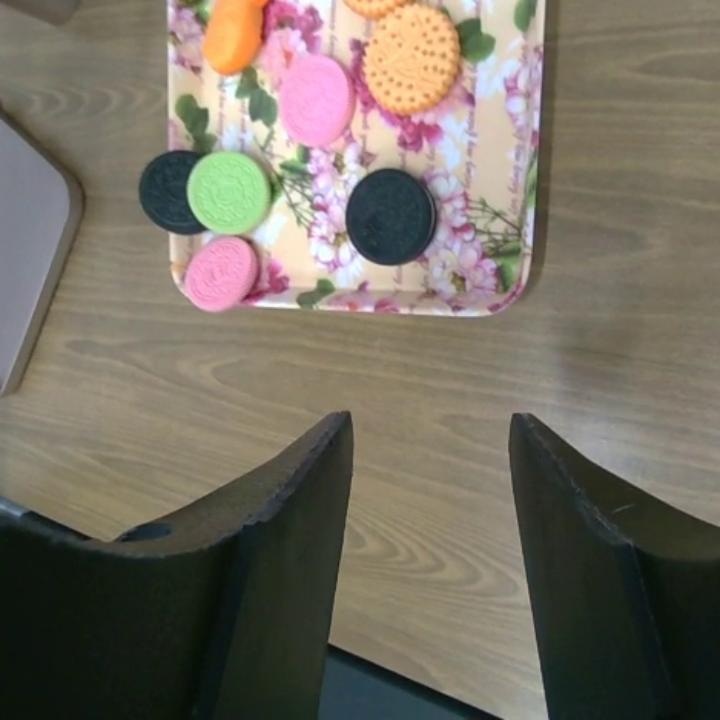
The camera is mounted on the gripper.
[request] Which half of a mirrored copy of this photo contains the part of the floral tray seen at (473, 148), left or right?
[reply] Left
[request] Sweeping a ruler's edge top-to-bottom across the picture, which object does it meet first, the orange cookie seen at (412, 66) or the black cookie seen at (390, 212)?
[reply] The orange cookie
